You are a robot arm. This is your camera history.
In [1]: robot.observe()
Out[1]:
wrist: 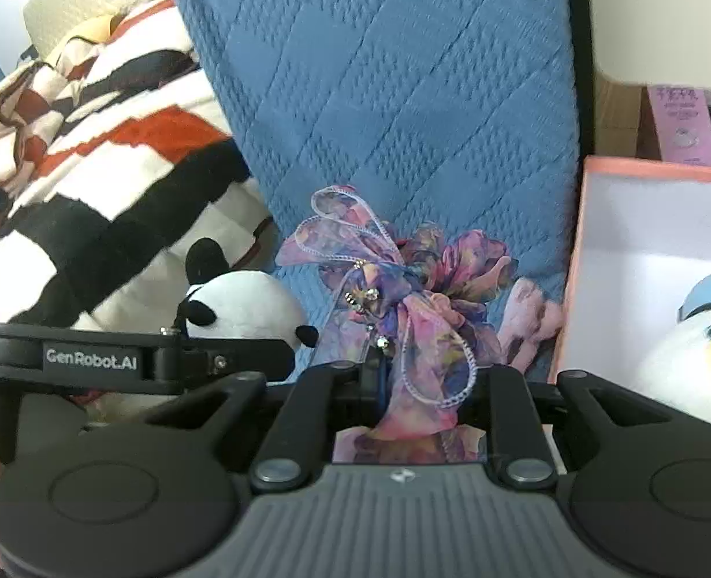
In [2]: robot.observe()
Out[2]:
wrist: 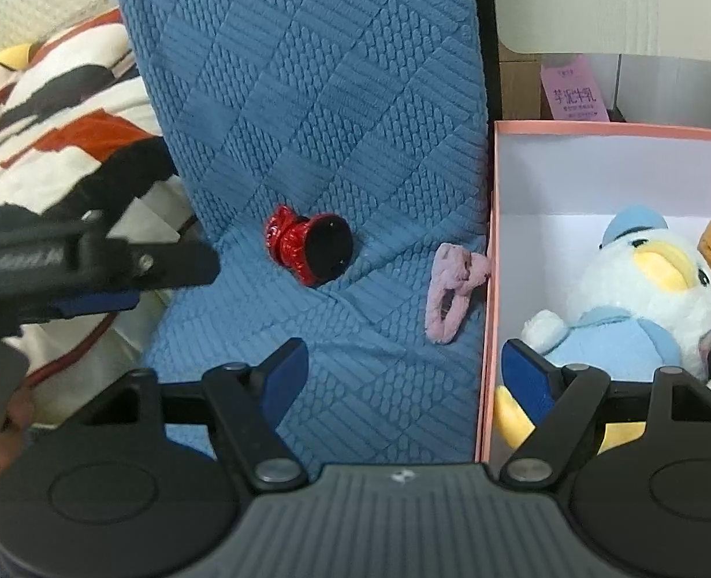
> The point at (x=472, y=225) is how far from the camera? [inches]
Around 16.1 inches.
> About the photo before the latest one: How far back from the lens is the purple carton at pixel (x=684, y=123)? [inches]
Around 26.3 inches.
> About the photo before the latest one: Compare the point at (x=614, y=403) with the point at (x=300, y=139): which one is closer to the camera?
the point at (x=614, y=403)
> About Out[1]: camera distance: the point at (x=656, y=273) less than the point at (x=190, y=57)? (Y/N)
Y
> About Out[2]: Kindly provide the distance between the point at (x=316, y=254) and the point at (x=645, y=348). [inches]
Around 11.9 inches, point to point.
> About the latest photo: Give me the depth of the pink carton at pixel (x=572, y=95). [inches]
Depth: 34.0 inches.
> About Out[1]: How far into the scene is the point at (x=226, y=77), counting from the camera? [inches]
It's roughly 14.9 inches from the lens.
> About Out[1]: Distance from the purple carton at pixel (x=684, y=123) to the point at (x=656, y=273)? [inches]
Just about 24.6 inches.
